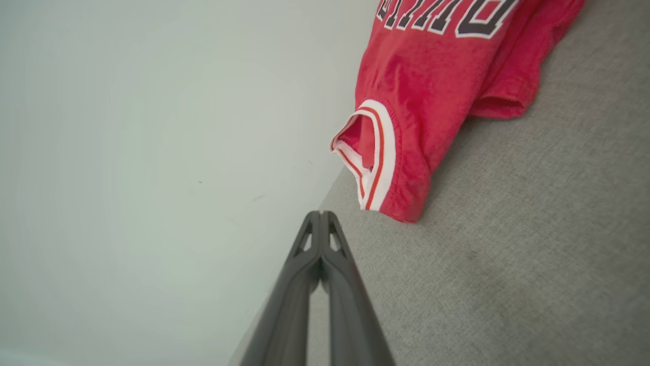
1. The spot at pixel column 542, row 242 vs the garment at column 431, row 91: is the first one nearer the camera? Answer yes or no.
yes
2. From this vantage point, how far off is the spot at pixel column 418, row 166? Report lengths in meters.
0.170 meters
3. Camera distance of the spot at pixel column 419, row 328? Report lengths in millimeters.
175 millimeters
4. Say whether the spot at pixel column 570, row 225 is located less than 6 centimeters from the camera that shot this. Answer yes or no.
no
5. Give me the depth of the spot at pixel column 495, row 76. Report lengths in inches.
6.1 inches
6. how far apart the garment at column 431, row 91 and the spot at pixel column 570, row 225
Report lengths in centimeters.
11.0 centimeters
